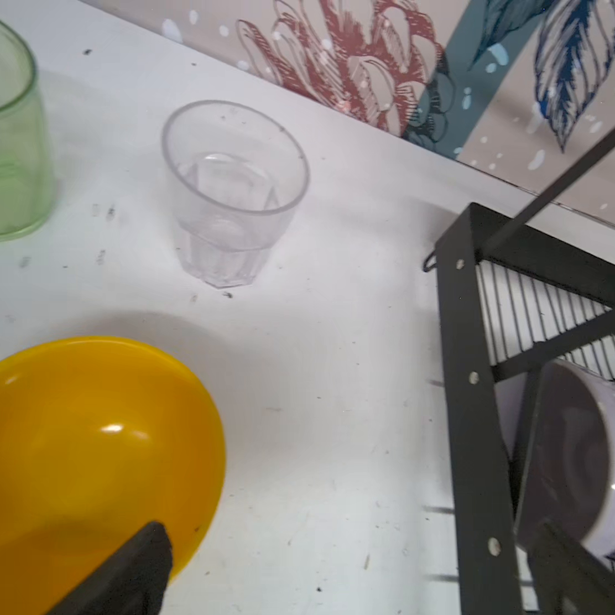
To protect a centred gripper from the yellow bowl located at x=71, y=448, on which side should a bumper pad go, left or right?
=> left
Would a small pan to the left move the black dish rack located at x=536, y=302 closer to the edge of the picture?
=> yes
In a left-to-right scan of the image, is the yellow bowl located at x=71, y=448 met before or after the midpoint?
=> before
